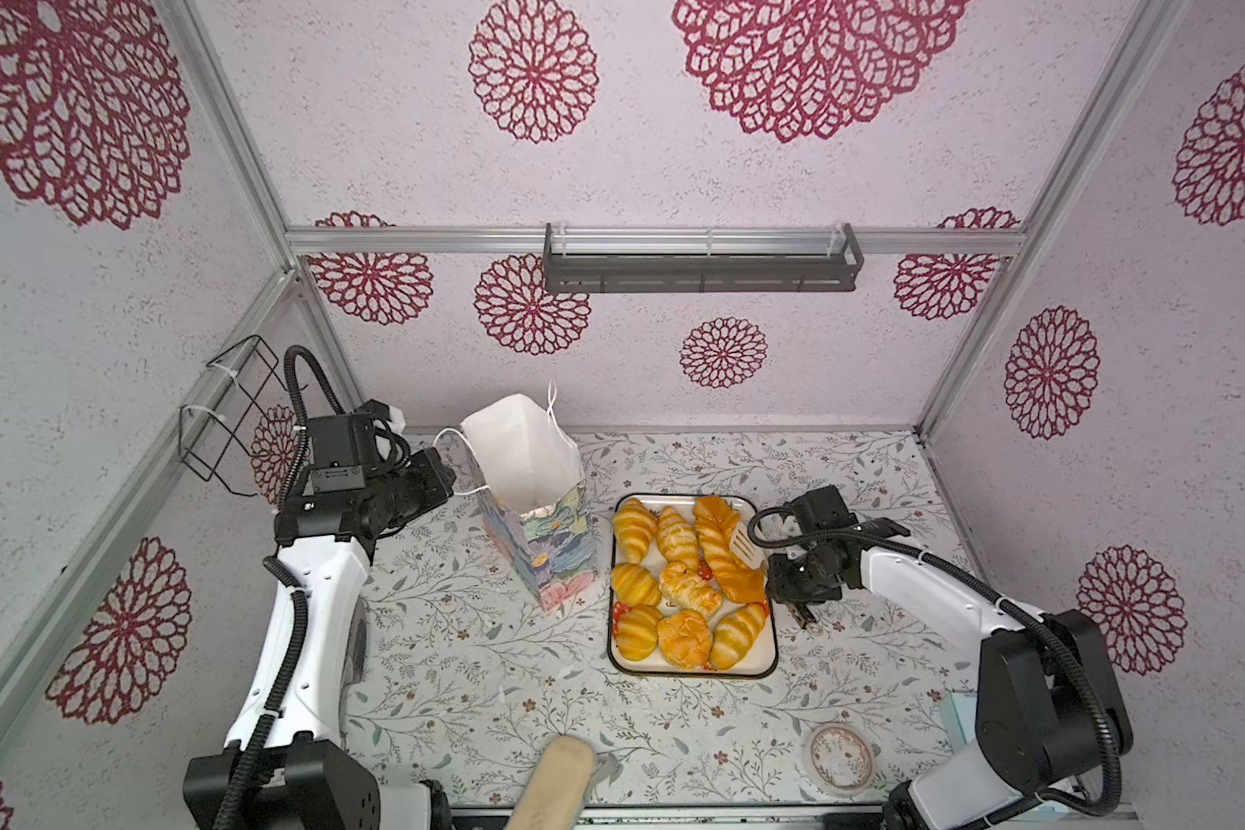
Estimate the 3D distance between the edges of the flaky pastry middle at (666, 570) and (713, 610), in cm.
9.8
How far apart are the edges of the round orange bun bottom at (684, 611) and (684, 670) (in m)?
0.088
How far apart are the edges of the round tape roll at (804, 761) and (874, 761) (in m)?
0.101
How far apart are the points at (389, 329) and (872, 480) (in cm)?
96.5
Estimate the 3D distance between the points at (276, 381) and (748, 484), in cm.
82.9
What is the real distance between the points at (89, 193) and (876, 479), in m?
1.224
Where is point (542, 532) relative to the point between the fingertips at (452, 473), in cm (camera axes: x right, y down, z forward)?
12.0, 8.2, 1.5
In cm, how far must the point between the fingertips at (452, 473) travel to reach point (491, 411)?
14.8
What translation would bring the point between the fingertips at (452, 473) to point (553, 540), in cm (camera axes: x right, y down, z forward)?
13.1, 9.5, 5.3
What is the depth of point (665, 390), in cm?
121.9
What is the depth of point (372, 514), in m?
0.562
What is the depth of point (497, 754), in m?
0.836
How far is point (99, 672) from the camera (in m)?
0.637
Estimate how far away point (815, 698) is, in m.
0.889
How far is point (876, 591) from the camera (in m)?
0.638
